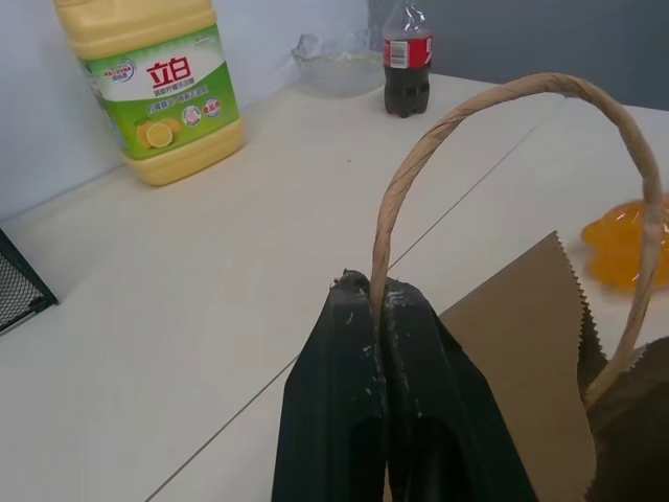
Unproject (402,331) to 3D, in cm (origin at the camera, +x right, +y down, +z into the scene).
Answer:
(1.2, 1.3, 7.0)

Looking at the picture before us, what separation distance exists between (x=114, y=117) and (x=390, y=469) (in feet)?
1.483

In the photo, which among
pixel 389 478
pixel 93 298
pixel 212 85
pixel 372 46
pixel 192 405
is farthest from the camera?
pixel 372 46

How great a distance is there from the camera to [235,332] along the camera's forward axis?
0.302 meters

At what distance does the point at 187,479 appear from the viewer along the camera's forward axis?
0.746 ft

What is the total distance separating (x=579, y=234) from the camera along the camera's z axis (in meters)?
0.324

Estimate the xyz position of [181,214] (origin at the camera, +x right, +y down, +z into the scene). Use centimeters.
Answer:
(-15.9, -4.0, 43.1)

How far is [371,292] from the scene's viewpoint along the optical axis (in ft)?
0.272

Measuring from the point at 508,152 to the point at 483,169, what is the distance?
44mm

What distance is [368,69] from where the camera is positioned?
57.7cm

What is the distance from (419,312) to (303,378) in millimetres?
24

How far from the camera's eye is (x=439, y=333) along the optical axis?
0.232ft

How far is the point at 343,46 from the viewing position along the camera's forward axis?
67.7cm

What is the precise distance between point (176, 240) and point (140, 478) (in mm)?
226

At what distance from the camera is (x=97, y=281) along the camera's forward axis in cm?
36.3

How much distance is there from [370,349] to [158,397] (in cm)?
24.9

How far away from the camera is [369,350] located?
2.56 inches

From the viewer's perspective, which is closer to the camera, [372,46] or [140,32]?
[140,32]

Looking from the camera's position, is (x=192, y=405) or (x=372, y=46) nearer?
(x=192, y=405)

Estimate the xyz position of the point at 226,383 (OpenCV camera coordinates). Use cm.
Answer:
(-7.0, 8.6, 27.1)

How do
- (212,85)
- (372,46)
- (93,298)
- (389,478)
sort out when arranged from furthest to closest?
(372,46) > (212,85) > (93,298) > (389,478)

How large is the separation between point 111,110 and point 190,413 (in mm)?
316
